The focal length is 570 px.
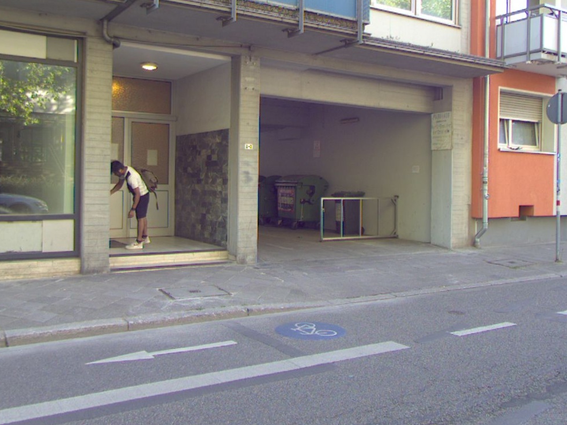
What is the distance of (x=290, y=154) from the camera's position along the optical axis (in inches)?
682

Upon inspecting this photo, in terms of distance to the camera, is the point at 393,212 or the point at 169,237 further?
the point at 393,212

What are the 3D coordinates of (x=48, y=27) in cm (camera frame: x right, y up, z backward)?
(-331, 250, -762)

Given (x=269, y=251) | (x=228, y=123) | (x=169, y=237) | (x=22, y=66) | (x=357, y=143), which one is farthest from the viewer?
(x=357, y=143)

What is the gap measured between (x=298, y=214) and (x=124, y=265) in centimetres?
760

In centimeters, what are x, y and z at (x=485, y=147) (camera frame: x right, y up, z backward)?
(440, 140, -1277)

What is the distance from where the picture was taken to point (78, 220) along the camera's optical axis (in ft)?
26.2

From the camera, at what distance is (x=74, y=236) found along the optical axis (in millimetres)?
8010

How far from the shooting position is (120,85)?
10.6 metres

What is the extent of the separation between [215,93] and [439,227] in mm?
5835

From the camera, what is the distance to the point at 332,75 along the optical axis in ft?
36.6

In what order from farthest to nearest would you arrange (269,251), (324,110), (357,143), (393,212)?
(324,110), (357,143), (393,212), (269,251)

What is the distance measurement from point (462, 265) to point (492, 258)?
1.35 metres

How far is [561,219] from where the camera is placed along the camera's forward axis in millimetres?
14935

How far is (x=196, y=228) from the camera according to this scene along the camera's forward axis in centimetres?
1043

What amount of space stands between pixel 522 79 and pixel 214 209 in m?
8.16

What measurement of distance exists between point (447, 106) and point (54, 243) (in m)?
8.52

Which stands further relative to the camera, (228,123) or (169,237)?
(169,237)

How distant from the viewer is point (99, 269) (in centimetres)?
817

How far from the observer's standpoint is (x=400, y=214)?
13.8 metres

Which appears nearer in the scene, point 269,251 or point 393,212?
point 269,251

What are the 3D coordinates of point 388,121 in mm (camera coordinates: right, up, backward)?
(2533, 2134, -13972)

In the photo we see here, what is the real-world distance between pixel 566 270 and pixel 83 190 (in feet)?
27.5
